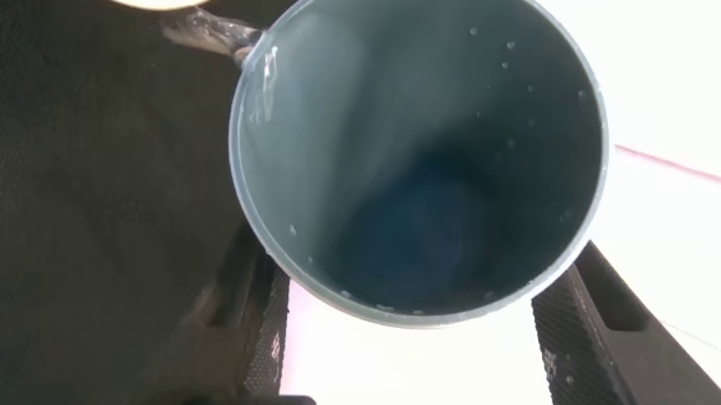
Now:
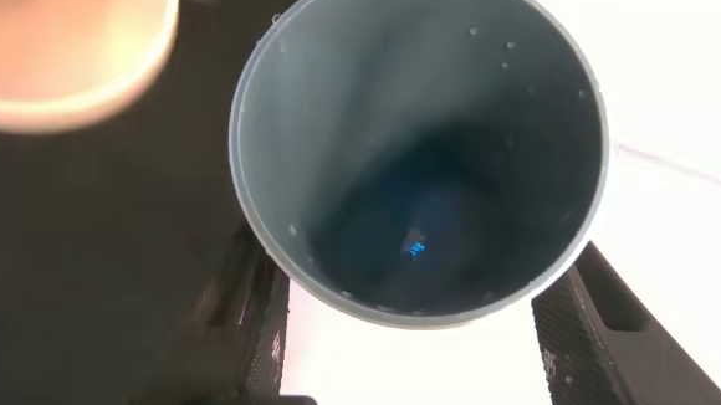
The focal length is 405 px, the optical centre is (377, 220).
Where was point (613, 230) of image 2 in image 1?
[632, 229]
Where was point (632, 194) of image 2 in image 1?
[649, 195]
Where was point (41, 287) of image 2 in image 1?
[71, 241]
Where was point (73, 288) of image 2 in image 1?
[102, 247]
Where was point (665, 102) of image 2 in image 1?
[679, 106]
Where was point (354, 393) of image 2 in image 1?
[374, 384]
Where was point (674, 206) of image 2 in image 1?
[692, 207]
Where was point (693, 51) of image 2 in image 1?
[704, 56]
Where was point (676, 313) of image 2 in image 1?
[702, 311]
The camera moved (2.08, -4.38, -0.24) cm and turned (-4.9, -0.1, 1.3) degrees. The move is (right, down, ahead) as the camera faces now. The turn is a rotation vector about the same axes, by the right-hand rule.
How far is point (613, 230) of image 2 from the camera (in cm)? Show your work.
Match in image 1: (632, 229)
Lens distortion: small
Without the rotation = (632, 229) rotated by (4.9, 0.1, -1.3) degrees = (633, 188)
Parallax in y = 188 - 230 = -42 px
Pixels from centre = 188 - 220 = -32 px
Depth = (focal length * move down - pixels from centre * move ahead) / parallax = (405 * (-4.38) - (-32) * (-0.24)) / (-42) = (-1773.9 - 7.68) / (-42) = -1781.58 / (-42) = 42.4 cm
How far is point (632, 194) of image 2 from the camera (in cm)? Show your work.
Match in image 1: (649, 195)
Lens distortion: small
Without the rotation = (649, 195) rotated by (4.9, 0.1, -1.3) degrees = (652, 154)
Parallax in y = 154 - 194 = -40 px
Pixels from centre = 154 - 220 = -66 px
Depth = (focal length * move down - pixels from centre * move ahead) / parallax = (405 * (-4.38) - (-66) * (-0.24)) / (-40) = (-1773.9 - 15.84) / (-40) = -1789.74 / (-40) = 44.7 cm
